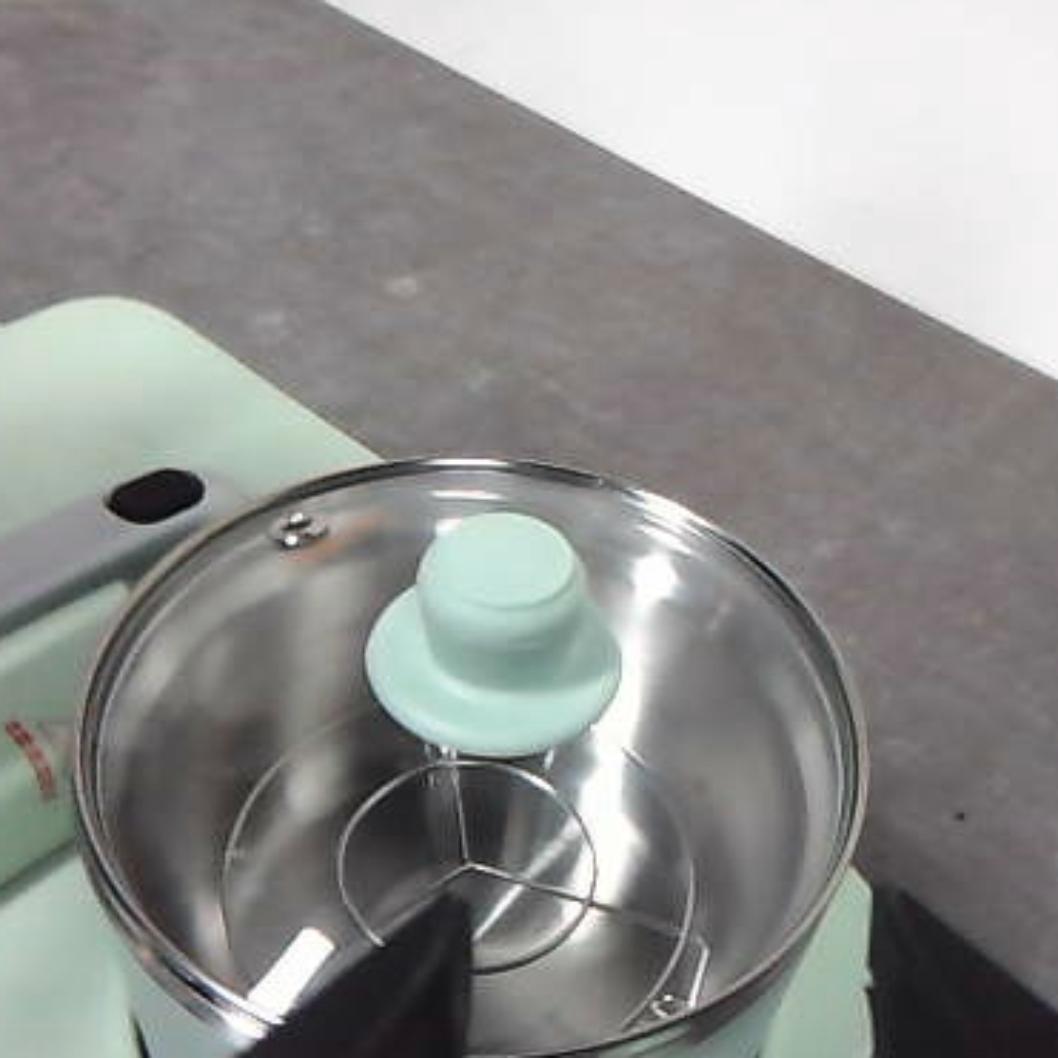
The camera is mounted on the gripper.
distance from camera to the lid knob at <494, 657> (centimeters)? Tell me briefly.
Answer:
In this image, the depth of the lid knob at <494, 657> is roughly 23.4 centimeters.
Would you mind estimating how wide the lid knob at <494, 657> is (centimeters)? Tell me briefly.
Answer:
A grasp on the lid knob at <494, 657> requires a jaw opening of about 4.4 centimeters.
